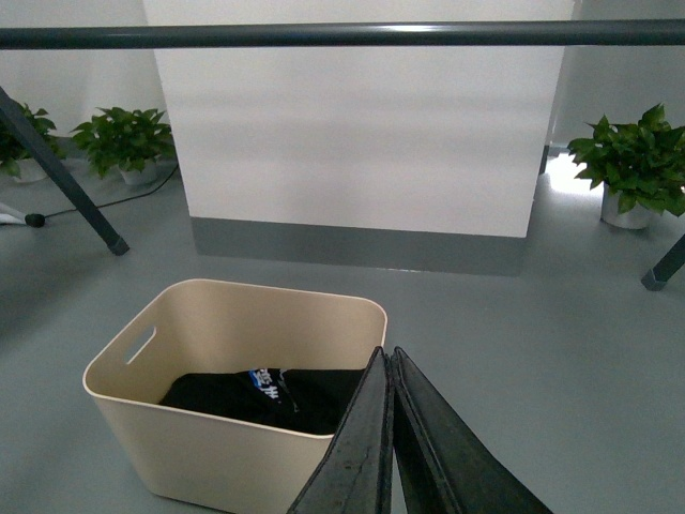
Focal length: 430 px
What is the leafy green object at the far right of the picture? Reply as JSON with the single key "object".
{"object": "potted plant"}

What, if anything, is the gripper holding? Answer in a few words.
Nothing

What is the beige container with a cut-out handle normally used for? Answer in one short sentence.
It is normally used for storing or carrying things such as laundry.

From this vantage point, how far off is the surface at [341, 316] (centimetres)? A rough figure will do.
66 centimeters

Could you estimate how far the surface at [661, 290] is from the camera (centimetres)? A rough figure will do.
107 centimeters

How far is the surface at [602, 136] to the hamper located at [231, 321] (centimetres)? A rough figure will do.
132 centimeters

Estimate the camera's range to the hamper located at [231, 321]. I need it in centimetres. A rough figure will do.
72 centimeters

